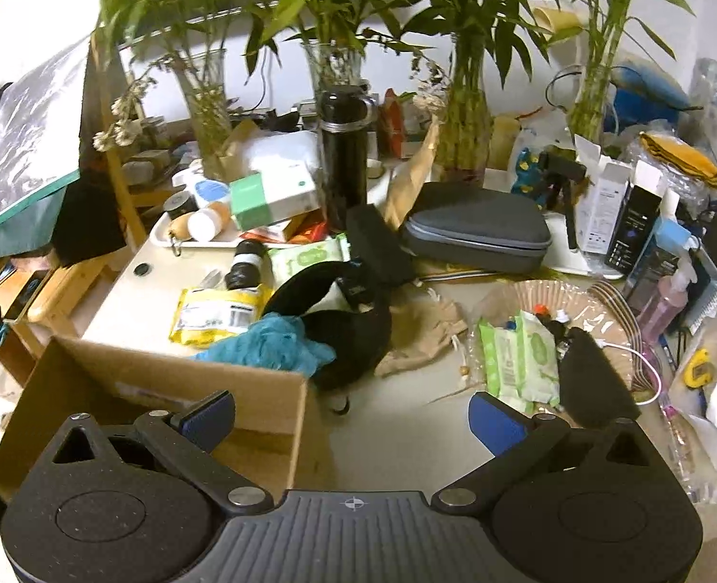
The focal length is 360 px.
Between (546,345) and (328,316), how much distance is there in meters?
0.266

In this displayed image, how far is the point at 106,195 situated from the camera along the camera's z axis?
69.3 centimetres

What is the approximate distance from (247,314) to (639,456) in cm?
40.5

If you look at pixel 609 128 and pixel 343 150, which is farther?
pixel 609 128

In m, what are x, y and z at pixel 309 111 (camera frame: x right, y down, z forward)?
(-0.141, -0.524, 0.945)

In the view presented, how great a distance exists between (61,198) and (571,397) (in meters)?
0.930

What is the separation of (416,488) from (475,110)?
57.3 centimetres

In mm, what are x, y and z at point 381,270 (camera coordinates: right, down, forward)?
(30, -28, 472)

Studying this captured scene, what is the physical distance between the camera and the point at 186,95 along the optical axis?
0.551 meters

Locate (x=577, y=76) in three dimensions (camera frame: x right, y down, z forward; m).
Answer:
(0.639, -0.636, 0.762)

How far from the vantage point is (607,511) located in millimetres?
42

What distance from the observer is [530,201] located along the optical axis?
514mm

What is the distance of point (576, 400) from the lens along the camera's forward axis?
0.329 meters

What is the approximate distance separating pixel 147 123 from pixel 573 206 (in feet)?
4.230

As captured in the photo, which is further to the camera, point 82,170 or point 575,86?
point 575,86

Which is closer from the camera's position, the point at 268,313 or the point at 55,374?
the point at 55,374

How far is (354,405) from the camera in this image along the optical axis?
383mm

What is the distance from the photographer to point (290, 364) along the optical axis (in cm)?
31.7

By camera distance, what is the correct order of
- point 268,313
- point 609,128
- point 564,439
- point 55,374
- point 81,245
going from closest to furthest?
point 564,439 → point 55,374 → point 268,313 → point 81,245 → point 609,128

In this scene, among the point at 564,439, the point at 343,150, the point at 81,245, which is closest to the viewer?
the point at 564,439

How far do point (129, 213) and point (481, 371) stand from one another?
90.5cm

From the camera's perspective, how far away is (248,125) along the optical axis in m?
0.677

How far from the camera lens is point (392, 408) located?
37.7 cm
